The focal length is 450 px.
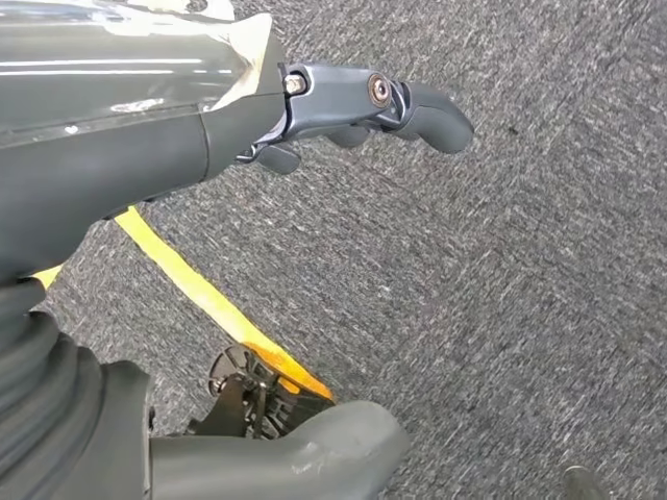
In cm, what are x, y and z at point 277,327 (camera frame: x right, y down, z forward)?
(-9.8, 13.8, 80.9)

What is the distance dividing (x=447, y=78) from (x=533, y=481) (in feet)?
2.257

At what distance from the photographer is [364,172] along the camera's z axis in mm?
798

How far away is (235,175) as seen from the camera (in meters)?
0.846

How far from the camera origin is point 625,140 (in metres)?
0.710

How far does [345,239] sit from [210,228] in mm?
255

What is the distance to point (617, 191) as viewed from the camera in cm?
70.7

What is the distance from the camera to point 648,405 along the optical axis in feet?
2.222

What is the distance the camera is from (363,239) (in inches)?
31.07

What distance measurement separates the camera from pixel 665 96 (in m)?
0.702

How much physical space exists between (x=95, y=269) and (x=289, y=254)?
1.273 feet

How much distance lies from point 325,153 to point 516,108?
0.337 metres

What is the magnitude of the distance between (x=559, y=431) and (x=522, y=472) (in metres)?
0.089

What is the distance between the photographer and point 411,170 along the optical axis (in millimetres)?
781

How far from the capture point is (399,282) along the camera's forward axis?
77.2 centimetres

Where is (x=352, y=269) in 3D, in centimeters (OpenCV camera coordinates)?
(3.5, 3.4, 78.9)

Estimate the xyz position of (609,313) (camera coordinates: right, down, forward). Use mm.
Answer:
(443, 101, 698)

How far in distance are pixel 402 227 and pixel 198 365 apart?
1.464 ft
